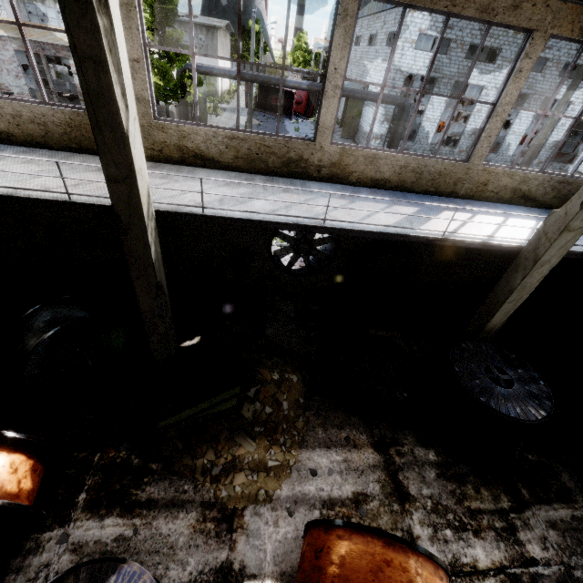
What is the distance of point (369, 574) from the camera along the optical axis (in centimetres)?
345

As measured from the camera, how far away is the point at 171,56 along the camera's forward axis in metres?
18.0

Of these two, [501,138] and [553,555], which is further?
[501,138]

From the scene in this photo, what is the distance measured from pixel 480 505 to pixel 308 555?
426 cm

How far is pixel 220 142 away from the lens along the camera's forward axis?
6.94 metres

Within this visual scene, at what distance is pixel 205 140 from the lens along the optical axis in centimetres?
689

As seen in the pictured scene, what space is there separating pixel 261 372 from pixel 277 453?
1.74 m

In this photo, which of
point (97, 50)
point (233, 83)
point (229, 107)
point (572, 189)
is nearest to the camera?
point (97, 50)

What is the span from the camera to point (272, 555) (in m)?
4.98

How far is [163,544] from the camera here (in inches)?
193

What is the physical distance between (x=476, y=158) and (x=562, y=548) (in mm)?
8635

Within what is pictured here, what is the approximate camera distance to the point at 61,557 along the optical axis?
4609 mm

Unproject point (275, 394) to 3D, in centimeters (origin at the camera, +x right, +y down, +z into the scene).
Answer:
(-37, 239, 673)

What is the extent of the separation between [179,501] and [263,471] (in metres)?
1.60

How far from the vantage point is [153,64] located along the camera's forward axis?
760 inches

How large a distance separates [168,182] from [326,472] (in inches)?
276

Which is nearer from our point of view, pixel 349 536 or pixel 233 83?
pixel 349 536

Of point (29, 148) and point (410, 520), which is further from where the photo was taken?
point (29, 148)

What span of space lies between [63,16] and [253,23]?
2573 cm

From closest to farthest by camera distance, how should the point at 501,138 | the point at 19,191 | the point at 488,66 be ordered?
the point at 19,191 < the point at 488,66 < the point at 501,138

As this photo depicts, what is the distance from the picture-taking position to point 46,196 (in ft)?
16.9

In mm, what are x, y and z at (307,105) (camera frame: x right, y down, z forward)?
(2234, -26102, 40844)

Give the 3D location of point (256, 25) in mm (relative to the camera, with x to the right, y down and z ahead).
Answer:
(-8279, -62684, 68812)
